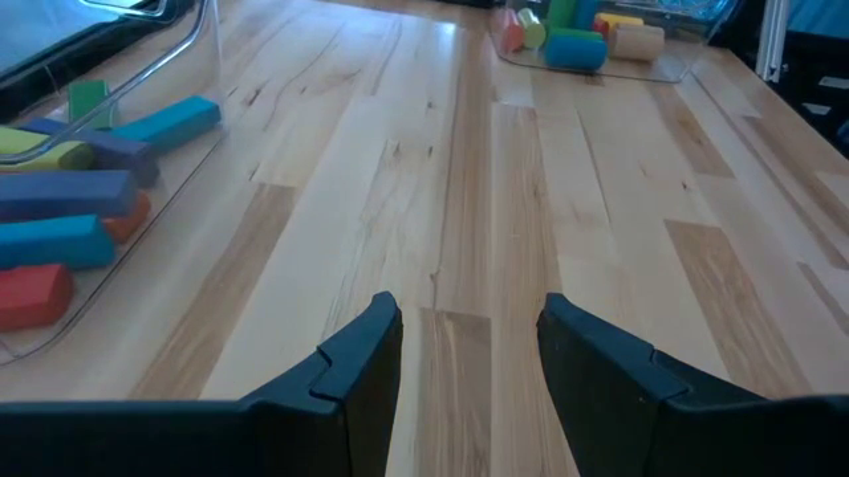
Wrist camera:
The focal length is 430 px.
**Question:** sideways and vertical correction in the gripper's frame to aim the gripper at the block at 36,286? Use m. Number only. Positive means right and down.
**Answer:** [-0.192, 0.031]

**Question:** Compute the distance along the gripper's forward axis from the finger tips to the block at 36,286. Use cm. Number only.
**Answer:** 8.1

